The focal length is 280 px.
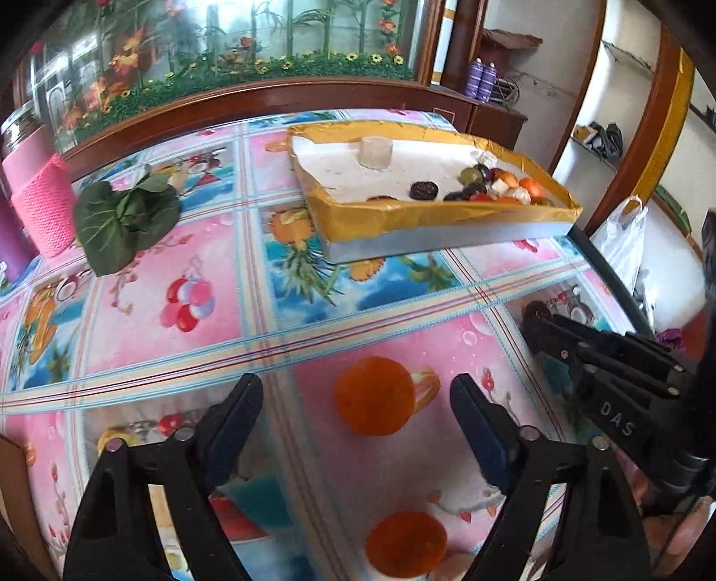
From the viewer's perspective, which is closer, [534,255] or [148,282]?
[148,282]

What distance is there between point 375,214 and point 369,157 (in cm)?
15.3

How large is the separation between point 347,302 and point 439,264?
77mm

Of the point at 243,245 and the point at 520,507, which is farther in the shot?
the point at 243,245

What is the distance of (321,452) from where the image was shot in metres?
0.112

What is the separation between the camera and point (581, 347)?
10.9 cm

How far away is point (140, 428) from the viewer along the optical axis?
0.101 meters

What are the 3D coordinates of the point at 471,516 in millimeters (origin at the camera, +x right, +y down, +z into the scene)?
(57, 106, 95)

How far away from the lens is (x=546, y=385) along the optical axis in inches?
5.54

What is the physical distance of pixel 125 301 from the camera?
0.478 feet

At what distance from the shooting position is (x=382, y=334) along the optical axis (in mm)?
153

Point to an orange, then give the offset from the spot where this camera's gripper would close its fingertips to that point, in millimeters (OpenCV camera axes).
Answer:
[374,395], offset (7, 3, -27)

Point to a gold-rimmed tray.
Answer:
[429, 214]

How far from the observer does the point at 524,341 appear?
15.9 cm

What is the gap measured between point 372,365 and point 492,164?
0.339 m

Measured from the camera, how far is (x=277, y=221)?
0.206 meters

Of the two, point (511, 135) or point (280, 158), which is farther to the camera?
point (511, 135)

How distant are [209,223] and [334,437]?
0.188 metres

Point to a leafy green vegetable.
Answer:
(125, 219)

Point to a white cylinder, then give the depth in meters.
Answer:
(374, 154), 0.260 meters

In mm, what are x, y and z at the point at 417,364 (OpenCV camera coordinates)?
(33, 34, 144)

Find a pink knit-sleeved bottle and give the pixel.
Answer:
(43, 201)
